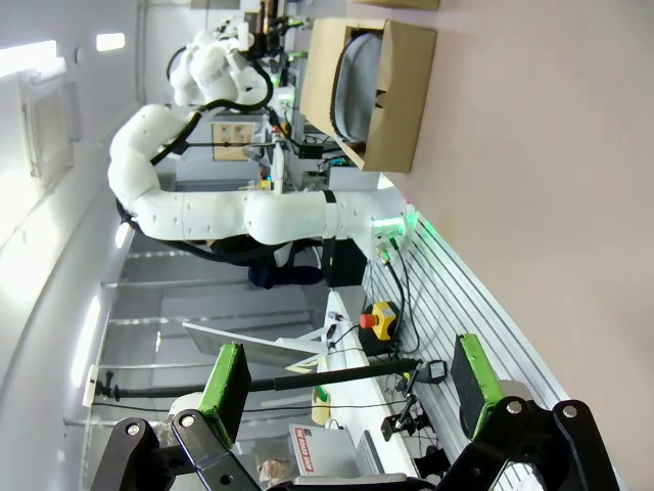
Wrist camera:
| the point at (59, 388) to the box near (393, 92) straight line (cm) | 314.0 |
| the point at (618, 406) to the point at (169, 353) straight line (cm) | 381.0 |
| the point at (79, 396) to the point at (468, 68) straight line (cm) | 341.9 |
